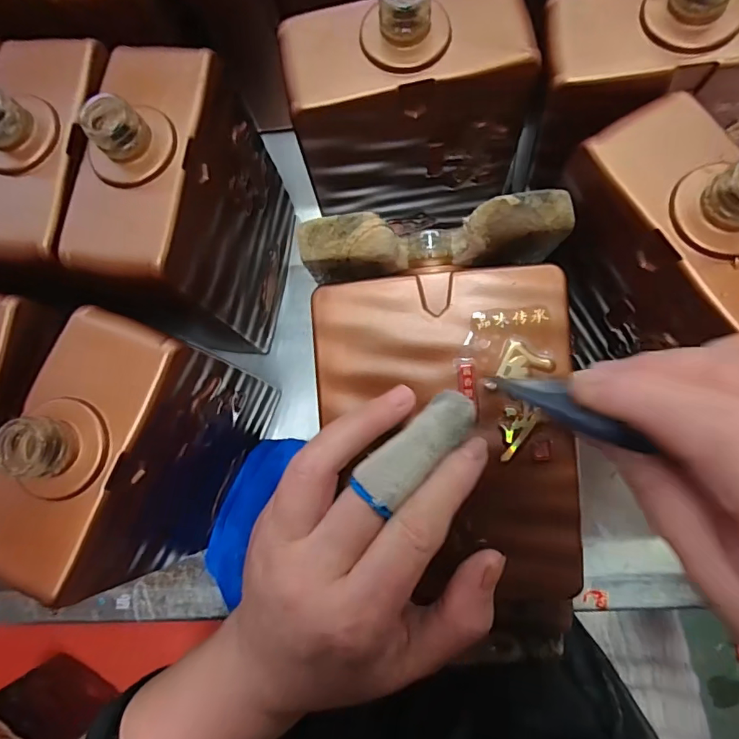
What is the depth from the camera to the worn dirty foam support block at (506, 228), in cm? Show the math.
Edges: (453, 235), (574, 226)
True span across the view ≈ 5.6 cm
Span in pixels = √((574 - 453)² + (235 - 226)²) = 121 px
Focal length ≈ 490 px
Depth = focal length × true span / span in pixels = 490 × 5.6 / 121 = 22.7 cm
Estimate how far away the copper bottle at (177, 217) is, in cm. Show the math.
Edges: (203, 50), (205, 347)
True span across the view ≈ 16.2 cm
Span in pixels = √((205 - 203)² + (347 - 50)²) = 297 px
Depth = focal length × true span / span in pixels = 490 × 16.2 / 297 = 26.7 cm
